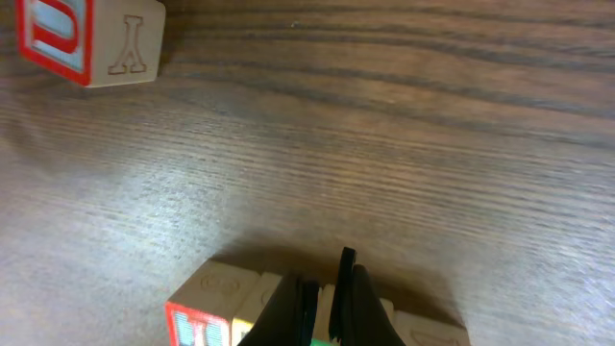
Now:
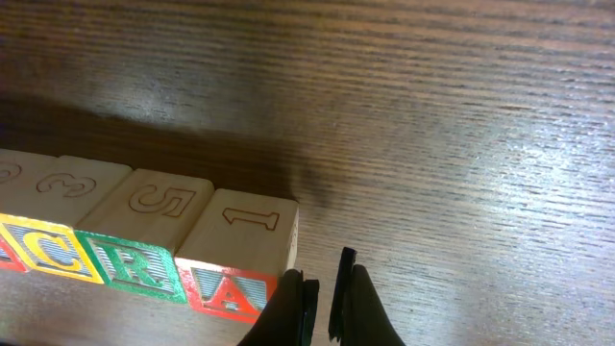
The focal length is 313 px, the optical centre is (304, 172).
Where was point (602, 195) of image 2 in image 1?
out of view
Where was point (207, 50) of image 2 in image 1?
[420, 216]
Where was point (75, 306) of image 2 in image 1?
out of view
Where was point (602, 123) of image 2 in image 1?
out of view
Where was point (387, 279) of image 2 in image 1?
out of view
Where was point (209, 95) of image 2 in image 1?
[410, 244]
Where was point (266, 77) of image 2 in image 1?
[462, 238]
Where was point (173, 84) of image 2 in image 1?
[383, 234]
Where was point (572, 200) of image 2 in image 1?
out of view
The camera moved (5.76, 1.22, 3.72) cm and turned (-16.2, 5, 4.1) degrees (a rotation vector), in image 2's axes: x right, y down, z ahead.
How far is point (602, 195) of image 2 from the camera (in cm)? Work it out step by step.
Same point in image 1: out of view, so can't triangulate
Estimated depth ≈ 8.5 cm
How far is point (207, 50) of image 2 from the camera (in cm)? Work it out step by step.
Same point in image 1: (420, 216)
Lens distortion: small
Corrected for the turn = (420, 216) rotated by (16.2, -5, -4.1) degrees = (390, 120)
Disparity in x = 390 - 207 = 183 px
Pixels from centre = 390 - 304 = 86 px
Depth = (focal length × move right - pixels from centre × move ahead) / disparity = (313 × 5.76 - 86 × 3.72) / 183 = (1802.88 - 319.92) / 183 = 1482.96 / 183 = 8.1 cm
